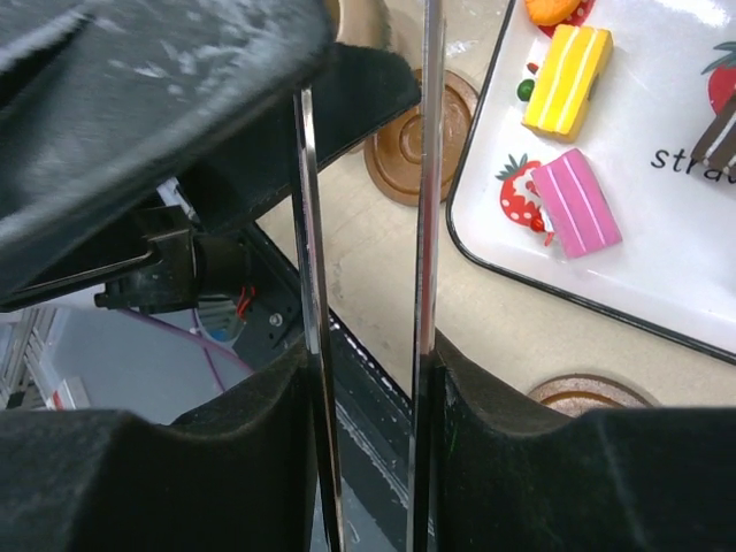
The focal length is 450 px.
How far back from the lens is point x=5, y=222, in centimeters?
The depth is 6.5 centimeters.
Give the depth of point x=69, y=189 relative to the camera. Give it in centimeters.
That's 6.6 centimeters.
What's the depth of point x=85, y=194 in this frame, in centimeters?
About 6.6 centimeters from the camera.
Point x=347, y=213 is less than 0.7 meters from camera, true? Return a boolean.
True
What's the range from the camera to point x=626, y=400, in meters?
Somewhere near 0.298 meters.
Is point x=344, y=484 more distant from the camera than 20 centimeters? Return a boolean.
True
